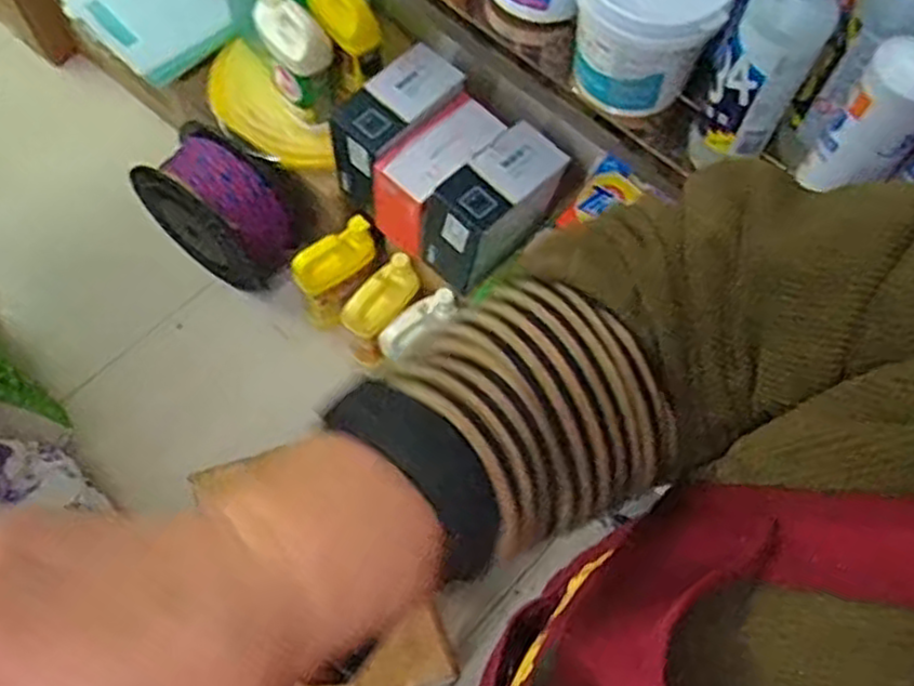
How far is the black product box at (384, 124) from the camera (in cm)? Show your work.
Opposite edges: (440, 54), (339, 188)
Real span ≈ 26.3 cm
Span in the image = √((440 − 339)² + (188 − 54)²) = 168 px
Focal length ≈ 810 px
Depth = focal length × real span ÷ span in the image = 810 × 26.3 ÷ 168 = 126.8 cm
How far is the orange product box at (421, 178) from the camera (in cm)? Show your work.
Opposite edges: (473, 98), (382, 233)
Real span ≈ 25.1 cm
Span in the image = √((473 − 382)² + (233 − 98)²) = 163 px
Depth = focal length × real span ÷ span in the image = 810 × 25.1 ÷ 163 = 124.7 cm
